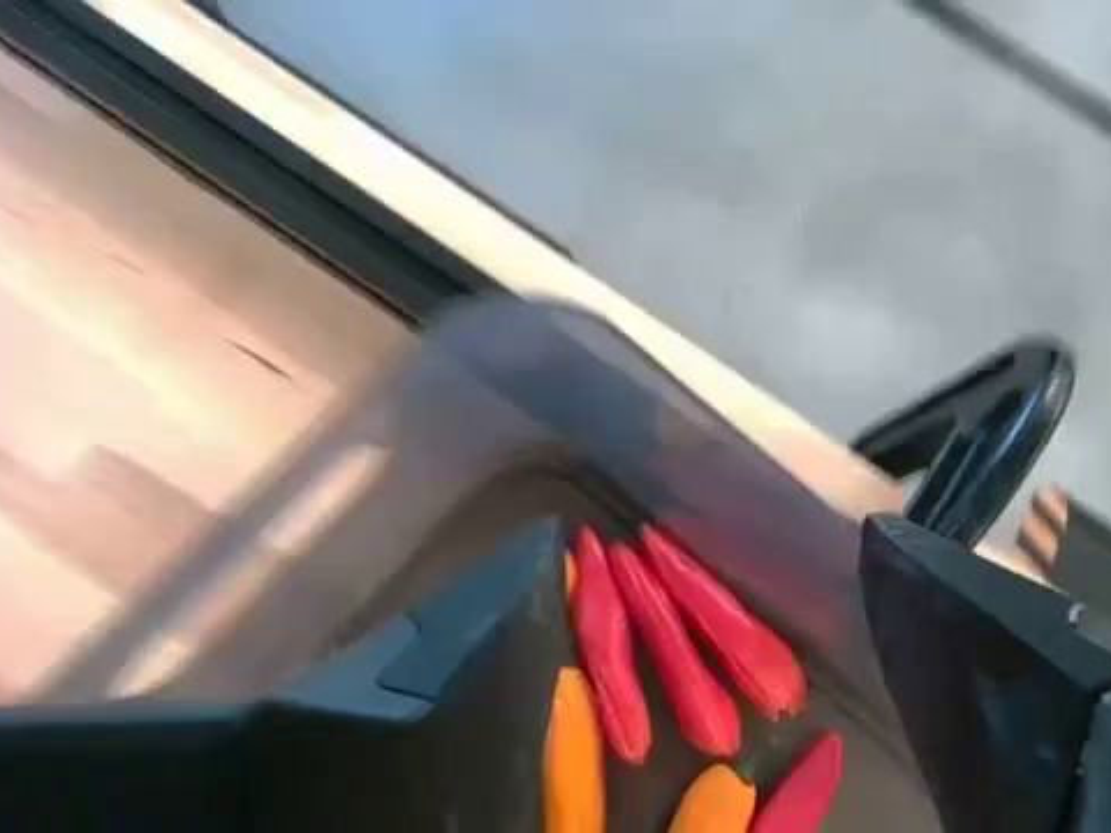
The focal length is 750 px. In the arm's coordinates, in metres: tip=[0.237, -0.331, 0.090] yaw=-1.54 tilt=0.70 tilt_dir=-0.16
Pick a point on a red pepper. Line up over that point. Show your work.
Red pepper: at (702, 704)
Going straight down, the gripper lands at: (646, 598)
Error right in the picture ≈ 0.014 m
Error up in the picture ≈ -0.025 m
Picture right, in the arm's axes = (cos(yaw), sin(yaw)) = (cos(-1.54), sin(-1.54)) = (0.031, -1.000)
Picture up, in the arm's axes = (-sin(yaw), cos(yaw)) = (1.000, 0.031)
Move = error right × picture right + error up × picture up = 0.014 × (0.031, -1.000) + (-0.025) × (1.000, 0.031) = (-0.025, -0.015) m
Target = tip + move = (0.237, -0.331) + (-0.025, -0.015) = (0.212, -0.346) m
Distance to move = √((-0.025)² + (-0.015)²) = 0.029 m
Lined up before moving (within 0.02 m)? 0.029 ≥ 0.02, so no
